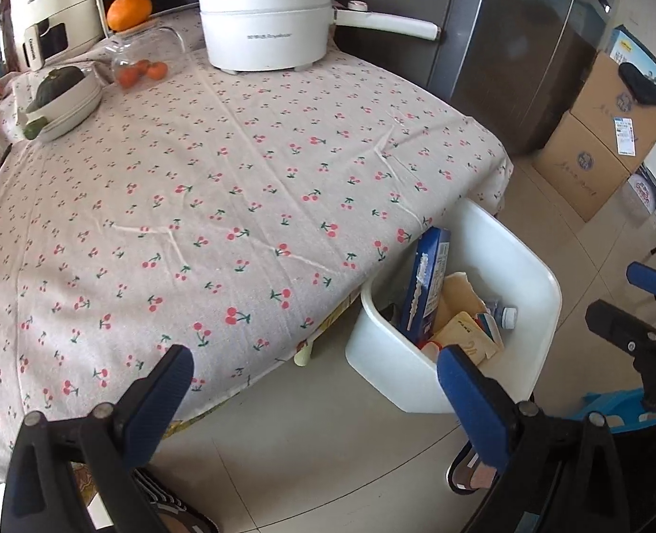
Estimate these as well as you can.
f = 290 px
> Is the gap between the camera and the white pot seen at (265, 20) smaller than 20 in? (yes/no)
Yes
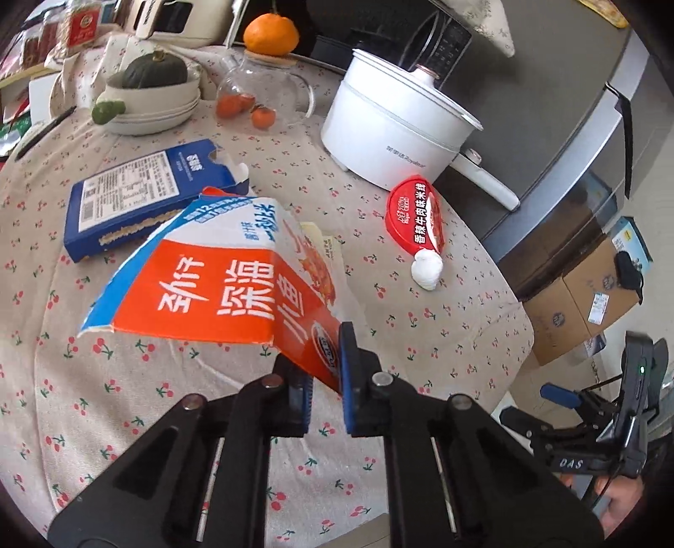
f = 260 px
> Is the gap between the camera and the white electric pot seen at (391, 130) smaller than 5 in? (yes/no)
No
